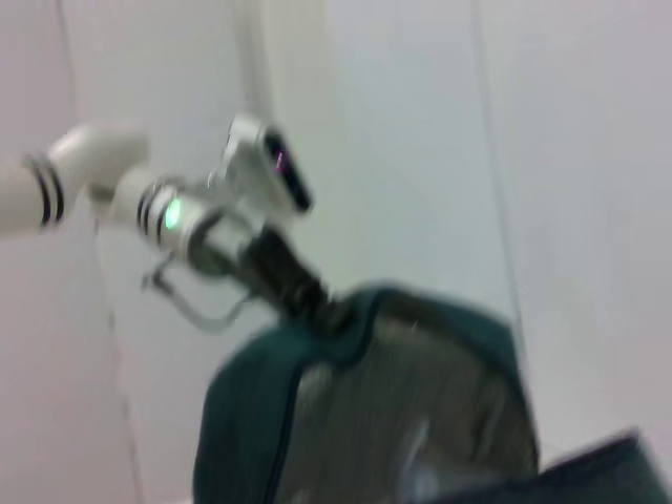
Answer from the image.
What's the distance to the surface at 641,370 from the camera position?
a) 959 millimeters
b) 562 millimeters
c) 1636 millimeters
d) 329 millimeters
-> b) 562 millimeters
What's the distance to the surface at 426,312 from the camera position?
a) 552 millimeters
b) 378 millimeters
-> b) 378 millimeters
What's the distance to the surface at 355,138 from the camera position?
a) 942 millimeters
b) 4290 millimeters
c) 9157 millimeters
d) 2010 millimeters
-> a) 942 millimeters
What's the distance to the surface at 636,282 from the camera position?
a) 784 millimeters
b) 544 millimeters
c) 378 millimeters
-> b) 544 millimeters
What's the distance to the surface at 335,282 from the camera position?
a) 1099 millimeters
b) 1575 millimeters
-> a) 1099 millimeters
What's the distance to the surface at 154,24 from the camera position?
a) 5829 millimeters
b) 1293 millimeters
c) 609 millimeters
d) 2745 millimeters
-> b) 1293 millimeters
